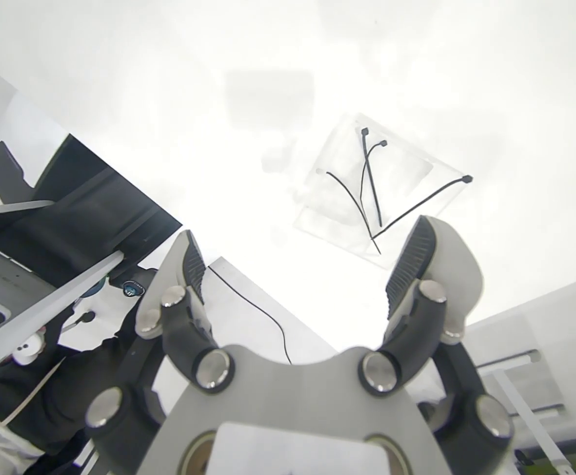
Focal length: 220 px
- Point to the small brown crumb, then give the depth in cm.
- No small brown crumb in view
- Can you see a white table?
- Yes
